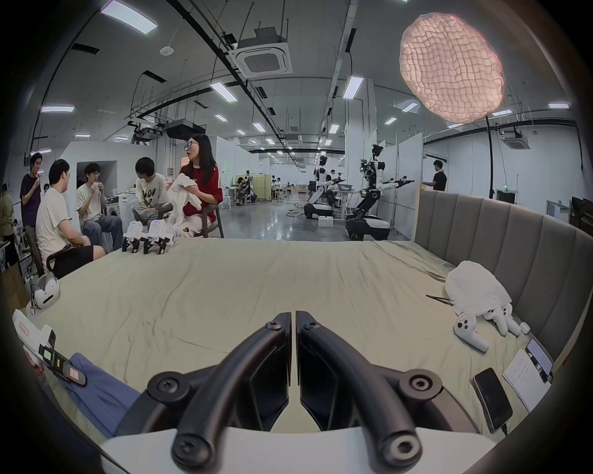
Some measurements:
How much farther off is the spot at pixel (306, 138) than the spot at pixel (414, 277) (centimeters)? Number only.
658
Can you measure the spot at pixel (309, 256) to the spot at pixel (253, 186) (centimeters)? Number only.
690
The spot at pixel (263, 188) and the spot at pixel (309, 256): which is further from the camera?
spot at pixel (263, 188)
